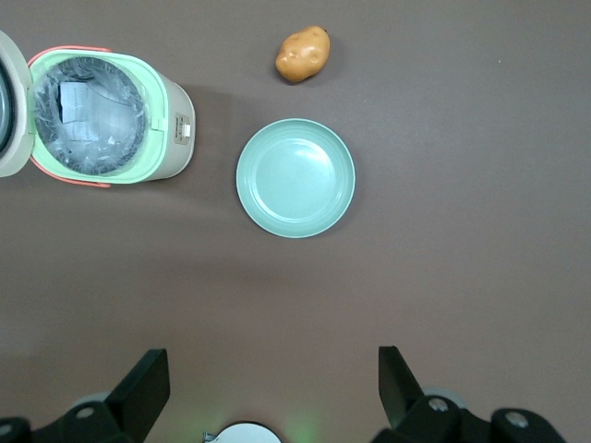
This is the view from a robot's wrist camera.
required vertical gripper shift to the rice cooker, wrist frame: Up by 5.6 inches.
gripper advance to level with the rice cooker: 11.6 inches.
the rice cooker lateral offset from jaws: Left by 8.7 inches.
